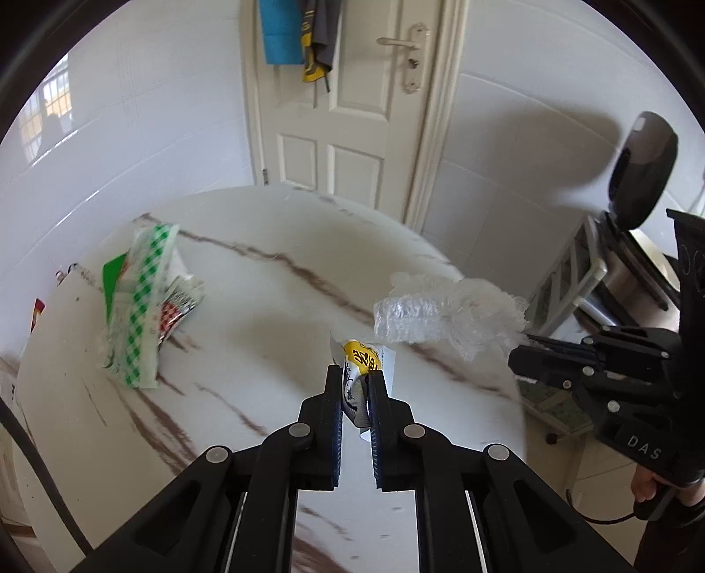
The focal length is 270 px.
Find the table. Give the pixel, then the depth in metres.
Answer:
(272, 317), 0.191 metres

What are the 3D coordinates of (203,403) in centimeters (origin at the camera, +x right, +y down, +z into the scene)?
(-9.3, 6.6, 14.7)

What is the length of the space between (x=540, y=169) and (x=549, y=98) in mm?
207

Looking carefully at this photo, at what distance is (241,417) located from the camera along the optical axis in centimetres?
14.4

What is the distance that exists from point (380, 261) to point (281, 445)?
183 mm

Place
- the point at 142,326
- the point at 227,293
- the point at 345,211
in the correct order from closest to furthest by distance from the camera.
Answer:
the point at 142,326 → the point at 227,293 → the point at 345,211

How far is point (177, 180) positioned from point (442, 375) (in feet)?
4.277

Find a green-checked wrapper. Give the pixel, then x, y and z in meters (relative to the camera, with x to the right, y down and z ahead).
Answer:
[141,309], at (-0.155, 0.009, 0.162)

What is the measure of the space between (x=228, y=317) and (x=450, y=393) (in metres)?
0.160

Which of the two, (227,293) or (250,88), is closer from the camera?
(227,293)

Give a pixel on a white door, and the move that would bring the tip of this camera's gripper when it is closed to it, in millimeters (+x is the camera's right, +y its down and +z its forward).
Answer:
(335, 101), offset (-71, -792, 764)

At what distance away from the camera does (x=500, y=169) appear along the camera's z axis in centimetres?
65.9

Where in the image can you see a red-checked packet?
[179,309]

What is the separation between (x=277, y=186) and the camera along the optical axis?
0.315 meters

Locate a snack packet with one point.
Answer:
(362, 368)

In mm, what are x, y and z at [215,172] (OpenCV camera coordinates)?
(-654, -588, 1118)

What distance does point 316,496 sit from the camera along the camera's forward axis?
11.9cm

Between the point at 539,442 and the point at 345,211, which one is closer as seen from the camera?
the point at 345,211

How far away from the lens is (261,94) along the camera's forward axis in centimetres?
105.0

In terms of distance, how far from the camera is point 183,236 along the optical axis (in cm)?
25.1

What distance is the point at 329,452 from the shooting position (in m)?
0.070

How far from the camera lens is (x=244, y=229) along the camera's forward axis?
0.255 metres
